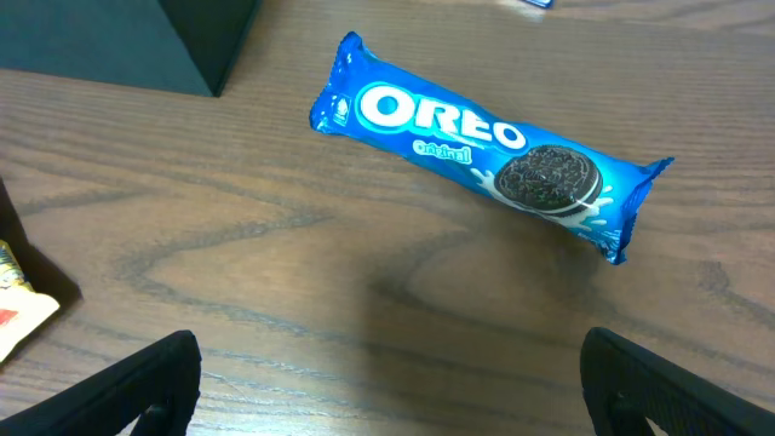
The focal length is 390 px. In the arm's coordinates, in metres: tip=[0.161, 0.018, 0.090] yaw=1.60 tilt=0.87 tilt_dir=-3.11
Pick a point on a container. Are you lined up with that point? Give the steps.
Container: at (133, 44)
Spot straight below the gripper: (385, 380)
Gap right in the picture ≈ -0.142 m
Gap up in the picture ≈ 0.171 m
Picture right, in the arm's axes = (cos(yaw), sin(yaw)) = (cos(1.60), sin(1.60)) = (-0.029, 1.000)
Picture up, in the arm's axes = (-sin(yaw), cos(yaw)) = (-1.000, -0.029)
Move = gap right × picture right + gap up × picture up = -0.142 × (-0.029, 1.000) + 0.171 × (-1.000, -0.029) = (-0.167, -0.147) m
Target = tip + move = (0.161, 0.018) + (-0.167, -0.147) = (-0.006, -0.129) m
Length of the move = √((-0.167)² + (-0.147)²) = 0.222 m
Lined up (within 0.02 m)? 0.222 ≥ 0.02, so no
